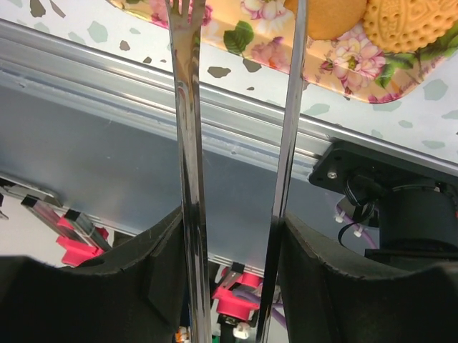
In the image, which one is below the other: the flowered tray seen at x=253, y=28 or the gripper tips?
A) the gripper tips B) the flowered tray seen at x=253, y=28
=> A
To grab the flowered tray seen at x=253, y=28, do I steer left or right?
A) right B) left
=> A
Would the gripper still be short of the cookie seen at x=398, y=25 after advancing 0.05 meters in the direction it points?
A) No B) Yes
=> B
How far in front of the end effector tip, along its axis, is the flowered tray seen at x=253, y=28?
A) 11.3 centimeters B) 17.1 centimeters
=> A
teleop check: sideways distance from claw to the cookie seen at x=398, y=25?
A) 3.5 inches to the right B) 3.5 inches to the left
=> A
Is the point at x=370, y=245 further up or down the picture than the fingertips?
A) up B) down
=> B
